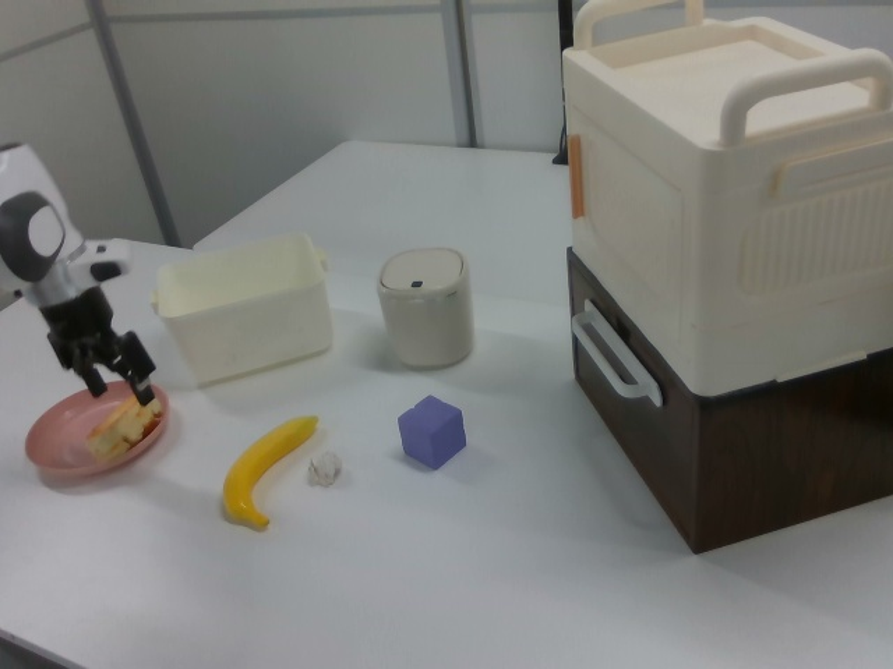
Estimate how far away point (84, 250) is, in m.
1.000
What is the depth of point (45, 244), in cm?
89.3
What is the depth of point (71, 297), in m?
1.001
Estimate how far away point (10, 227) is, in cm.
85.6
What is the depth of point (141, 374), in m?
1.043
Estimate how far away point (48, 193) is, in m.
0.948
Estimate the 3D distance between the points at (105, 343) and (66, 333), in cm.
4.5
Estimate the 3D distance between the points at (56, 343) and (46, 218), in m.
0.240
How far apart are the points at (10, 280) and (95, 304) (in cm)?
15.1
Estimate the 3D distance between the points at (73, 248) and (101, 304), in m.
0.079
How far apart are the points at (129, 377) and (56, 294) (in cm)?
13.5
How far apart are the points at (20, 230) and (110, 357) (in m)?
0.236
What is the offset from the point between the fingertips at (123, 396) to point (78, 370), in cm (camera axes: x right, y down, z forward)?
-5.4, -3.5, -1.2
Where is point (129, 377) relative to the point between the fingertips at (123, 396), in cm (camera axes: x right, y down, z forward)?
3.0, -2.9, -6.0
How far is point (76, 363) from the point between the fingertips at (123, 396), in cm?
7.3
